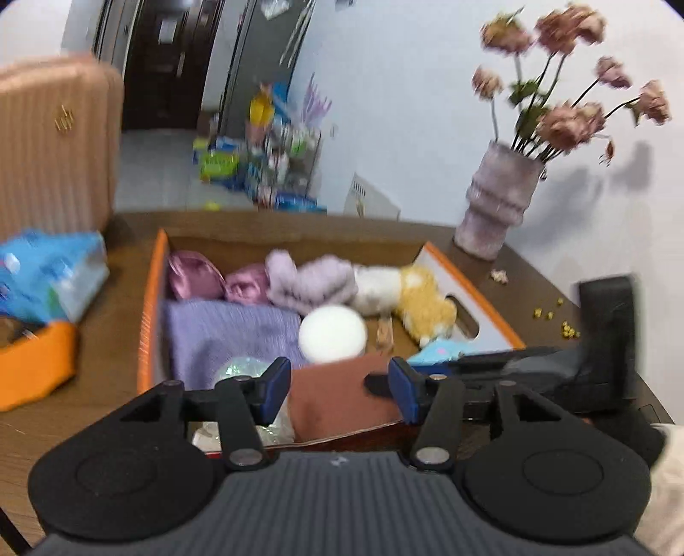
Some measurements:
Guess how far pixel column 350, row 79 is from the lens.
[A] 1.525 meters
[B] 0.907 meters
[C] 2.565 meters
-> [A] 1.525 meters
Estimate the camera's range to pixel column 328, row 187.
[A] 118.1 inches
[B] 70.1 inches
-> [B] 70.1 inches
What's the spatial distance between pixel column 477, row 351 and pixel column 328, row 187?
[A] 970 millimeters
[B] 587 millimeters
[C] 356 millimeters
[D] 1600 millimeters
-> [D] 1600 millimeters
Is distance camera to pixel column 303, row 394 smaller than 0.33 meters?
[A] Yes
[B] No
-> [A] Yes
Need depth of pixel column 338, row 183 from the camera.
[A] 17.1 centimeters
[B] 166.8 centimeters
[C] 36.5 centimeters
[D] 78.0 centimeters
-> [B] 166.8 centimeters
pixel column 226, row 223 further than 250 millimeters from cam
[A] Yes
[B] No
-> [A] Yes
